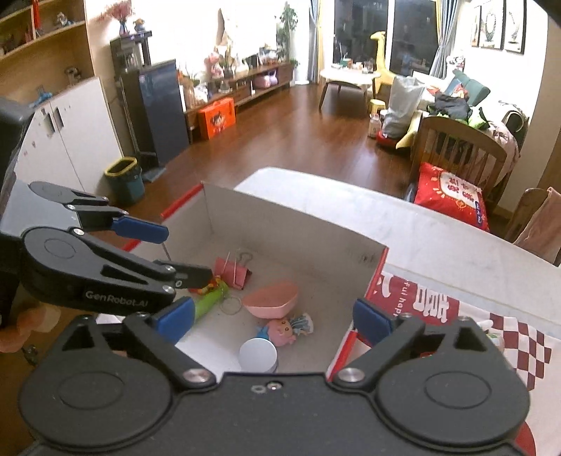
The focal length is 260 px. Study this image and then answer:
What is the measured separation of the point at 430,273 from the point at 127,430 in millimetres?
445

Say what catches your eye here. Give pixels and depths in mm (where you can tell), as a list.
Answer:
- small pink-faced doll [284, 328]: 294 mm
- white round cup [258, 355]: 235 mm
- white bench [438, 239]: 427 mm
- thin key ring [230, 304]
- pink heart-shaped dish [270, 303]: 325 mm

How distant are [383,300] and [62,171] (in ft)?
6.16

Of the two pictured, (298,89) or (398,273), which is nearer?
(398,273)

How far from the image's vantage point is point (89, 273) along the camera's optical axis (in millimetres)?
97

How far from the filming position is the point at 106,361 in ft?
0.17

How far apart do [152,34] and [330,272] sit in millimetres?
2469

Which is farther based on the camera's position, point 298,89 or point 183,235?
point 298,89

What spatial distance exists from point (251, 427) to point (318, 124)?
9.622 feet

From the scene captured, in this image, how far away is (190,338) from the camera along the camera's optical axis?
315 millimetres

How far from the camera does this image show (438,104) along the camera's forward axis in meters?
1.68

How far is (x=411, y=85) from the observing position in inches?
69.32

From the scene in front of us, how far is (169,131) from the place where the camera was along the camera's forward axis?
2.01 metres

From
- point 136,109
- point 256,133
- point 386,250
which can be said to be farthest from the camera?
point 256,133

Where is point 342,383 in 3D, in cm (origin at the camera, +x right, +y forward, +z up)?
(1.6, 5.4, -3.4)

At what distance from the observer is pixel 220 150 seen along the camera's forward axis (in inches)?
87.95

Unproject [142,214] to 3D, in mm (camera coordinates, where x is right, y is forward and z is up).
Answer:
(-919, 1635, 174)

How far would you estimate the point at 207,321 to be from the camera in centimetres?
33.3
